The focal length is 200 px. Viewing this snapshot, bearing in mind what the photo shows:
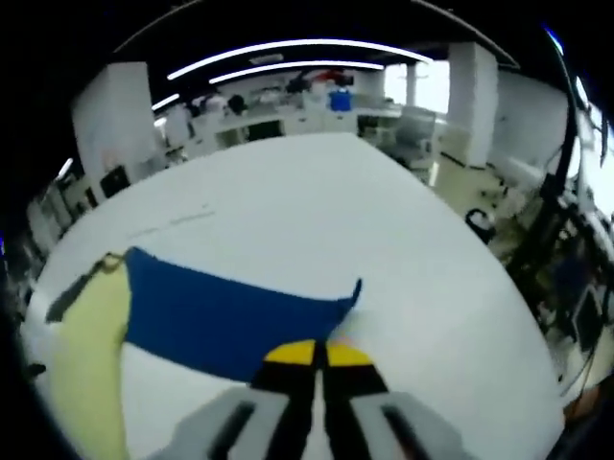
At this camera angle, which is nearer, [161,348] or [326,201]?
[161,348]

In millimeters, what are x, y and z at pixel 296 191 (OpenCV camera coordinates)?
(-39, -113, 397)

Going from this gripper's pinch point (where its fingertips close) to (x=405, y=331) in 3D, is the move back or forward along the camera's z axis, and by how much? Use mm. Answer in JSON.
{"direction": "forward", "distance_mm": 44}

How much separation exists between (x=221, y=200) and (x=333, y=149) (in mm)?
416

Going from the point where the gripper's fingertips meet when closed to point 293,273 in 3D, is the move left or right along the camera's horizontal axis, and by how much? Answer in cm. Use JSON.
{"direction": "left", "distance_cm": 3.9}

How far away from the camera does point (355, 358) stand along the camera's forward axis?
0.298 feet

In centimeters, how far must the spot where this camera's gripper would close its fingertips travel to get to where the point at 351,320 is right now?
6.7

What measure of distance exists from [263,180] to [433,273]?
408 millimetres

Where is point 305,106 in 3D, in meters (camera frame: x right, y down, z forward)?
(-0.120, -1.584, 1.869)

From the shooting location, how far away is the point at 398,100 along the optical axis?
4.43m

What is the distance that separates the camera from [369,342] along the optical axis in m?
0.17

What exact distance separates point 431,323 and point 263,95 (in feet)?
21.10

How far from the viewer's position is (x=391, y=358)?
153mm

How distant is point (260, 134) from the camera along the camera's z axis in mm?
2738

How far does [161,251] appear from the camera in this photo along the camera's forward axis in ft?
0.95

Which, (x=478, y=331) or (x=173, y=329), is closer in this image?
(x=478, y=331)

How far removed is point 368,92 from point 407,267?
7.30 metres

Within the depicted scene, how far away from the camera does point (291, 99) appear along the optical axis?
4.60m

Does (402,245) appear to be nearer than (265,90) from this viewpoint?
Yes

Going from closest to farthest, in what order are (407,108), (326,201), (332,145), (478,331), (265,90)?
(478,331), (326,201), (332,145), (407,108), (265,90)

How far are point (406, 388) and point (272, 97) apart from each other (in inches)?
248.26

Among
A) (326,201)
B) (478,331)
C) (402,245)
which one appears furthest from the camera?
(326,201)

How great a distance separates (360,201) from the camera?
349mm

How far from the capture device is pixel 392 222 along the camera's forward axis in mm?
299

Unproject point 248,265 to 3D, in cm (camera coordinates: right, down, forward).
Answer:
(-8.8, 2.5, 25.2)

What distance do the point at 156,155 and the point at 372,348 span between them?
9.973ft

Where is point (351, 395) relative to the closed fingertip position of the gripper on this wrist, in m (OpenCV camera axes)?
(0.002, 0.002, -0.066)
